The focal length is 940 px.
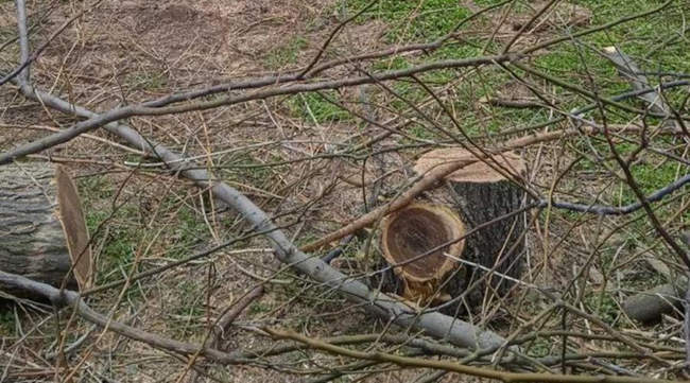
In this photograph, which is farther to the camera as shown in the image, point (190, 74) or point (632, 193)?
point (190, 74)

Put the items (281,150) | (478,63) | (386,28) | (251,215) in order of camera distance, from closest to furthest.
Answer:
1. (478,63)
2. (251,215)
3. (281,150)
4. (386,28)

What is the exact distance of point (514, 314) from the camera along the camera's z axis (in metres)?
3.19

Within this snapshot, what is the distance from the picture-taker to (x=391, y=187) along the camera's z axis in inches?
181

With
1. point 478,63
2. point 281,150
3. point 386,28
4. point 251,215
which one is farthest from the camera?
point 386,28

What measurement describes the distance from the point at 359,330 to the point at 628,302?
1.12 metres

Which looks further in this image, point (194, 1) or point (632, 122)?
point (194, 1)

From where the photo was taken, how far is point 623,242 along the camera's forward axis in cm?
404

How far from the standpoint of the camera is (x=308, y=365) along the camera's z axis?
3729 millimetres

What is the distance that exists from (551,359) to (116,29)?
441cm

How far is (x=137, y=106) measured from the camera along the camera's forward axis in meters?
3.58

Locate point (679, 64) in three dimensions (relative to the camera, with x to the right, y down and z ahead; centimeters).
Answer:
(195, -74, 544)

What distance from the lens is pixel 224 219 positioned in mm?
4629

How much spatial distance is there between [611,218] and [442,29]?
214 centimetres

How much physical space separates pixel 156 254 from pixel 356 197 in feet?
3.35

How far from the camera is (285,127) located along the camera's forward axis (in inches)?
207

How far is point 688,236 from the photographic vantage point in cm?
351

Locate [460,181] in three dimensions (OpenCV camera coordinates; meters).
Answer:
(0.47, -0.04, 3.86)

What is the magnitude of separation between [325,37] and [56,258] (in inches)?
109

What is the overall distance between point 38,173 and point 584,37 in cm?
346

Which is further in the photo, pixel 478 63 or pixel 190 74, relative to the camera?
pixel 190 74

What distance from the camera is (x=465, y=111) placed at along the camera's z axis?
5.18m

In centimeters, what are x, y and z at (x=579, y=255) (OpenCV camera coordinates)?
(105, 29, 421)
